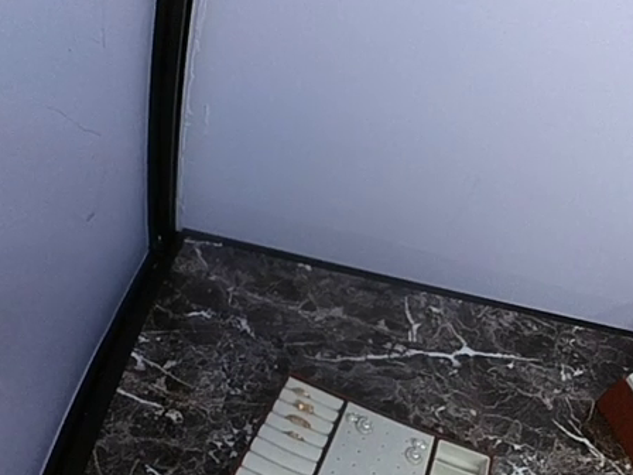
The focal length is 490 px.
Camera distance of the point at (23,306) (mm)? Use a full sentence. The point at (23,306) sits 316 millimetres from the camera.
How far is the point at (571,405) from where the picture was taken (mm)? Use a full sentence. The depth of the point at (571,405) is 494 millimetres.
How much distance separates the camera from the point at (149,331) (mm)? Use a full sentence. Judging by eye, the point at (149,331) is 465 millimetres from the camera.
